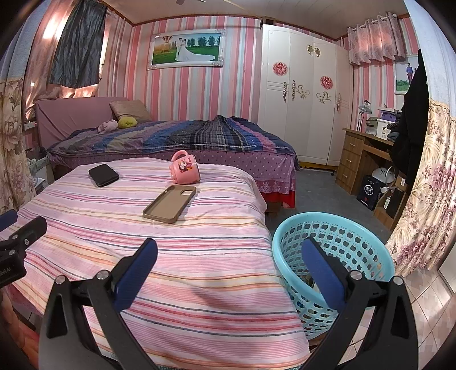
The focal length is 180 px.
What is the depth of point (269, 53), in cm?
188.0
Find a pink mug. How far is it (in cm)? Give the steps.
Pixel: (184, 170)
Edges: (170, 170), (197, 164)
Span in pixels = sqrt((197 - 170)**2 + (170 - 164)**2) = 28 px
True span ~ 7.6 cm
Depth = focal length * true span / span in pixels = 180 * 7.6 / 28 = 48.9 cm
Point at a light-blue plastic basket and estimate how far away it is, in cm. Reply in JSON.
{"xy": [344, 239], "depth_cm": 33.8}
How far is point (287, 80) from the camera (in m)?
2.030
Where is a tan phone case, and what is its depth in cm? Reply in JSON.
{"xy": [171, 202], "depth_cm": 38.7}
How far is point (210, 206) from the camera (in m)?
0.373
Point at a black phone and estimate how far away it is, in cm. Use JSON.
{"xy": [103, 175], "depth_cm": 47.3}
